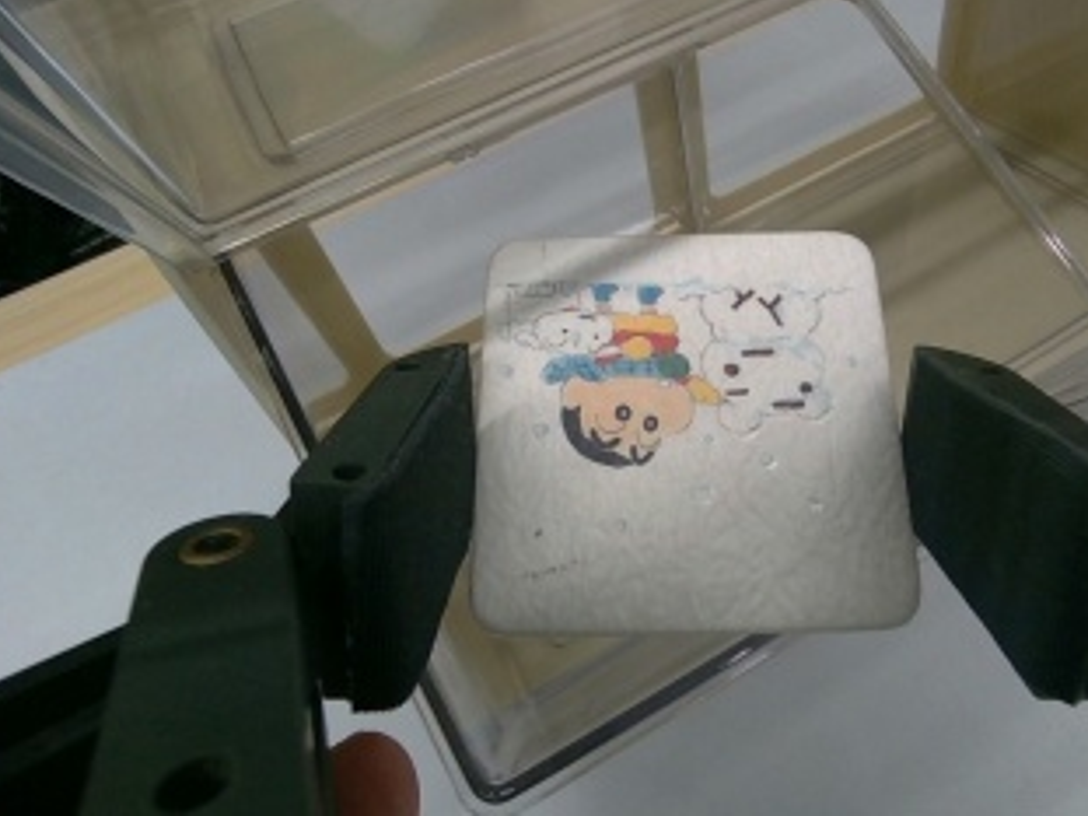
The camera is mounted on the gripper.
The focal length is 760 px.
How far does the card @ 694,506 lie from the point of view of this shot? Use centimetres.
Looks like 9 cm.
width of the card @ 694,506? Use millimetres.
That'd be about 51 mm.
